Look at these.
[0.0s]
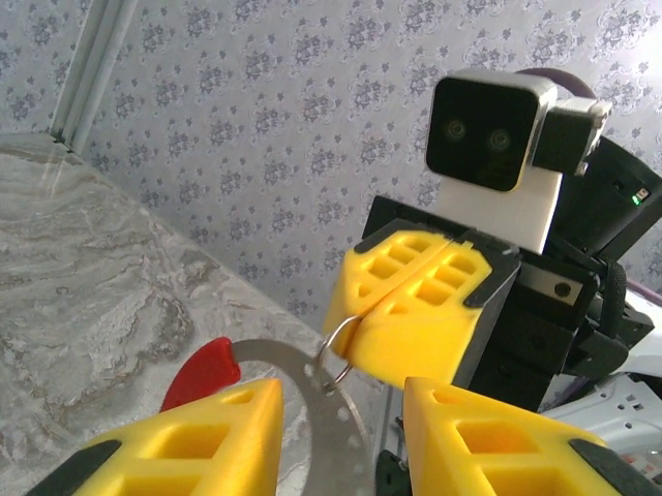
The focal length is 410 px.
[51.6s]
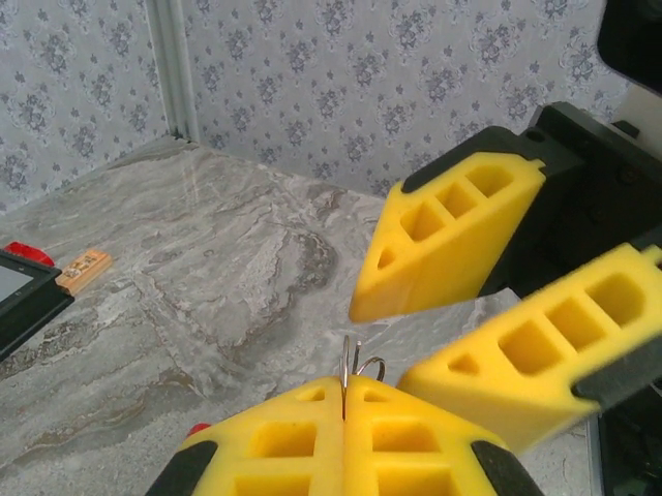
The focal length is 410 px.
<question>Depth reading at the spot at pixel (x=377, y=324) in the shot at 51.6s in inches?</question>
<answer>17.2 inches</answer>
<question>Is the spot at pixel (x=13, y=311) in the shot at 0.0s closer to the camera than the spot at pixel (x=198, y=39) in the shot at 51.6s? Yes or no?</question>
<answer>yes</answer>
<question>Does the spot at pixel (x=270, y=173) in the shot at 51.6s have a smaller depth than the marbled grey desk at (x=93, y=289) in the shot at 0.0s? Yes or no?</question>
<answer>no</answer>
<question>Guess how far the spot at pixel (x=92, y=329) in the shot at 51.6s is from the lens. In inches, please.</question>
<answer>15.8 inches</answer>
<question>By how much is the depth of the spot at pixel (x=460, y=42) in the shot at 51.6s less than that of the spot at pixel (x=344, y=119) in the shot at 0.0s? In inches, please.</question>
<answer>4.1 inches</answer>
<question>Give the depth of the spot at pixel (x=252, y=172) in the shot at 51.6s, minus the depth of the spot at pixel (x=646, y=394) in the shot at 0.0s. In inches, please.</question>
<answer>11.1 inches</answer>
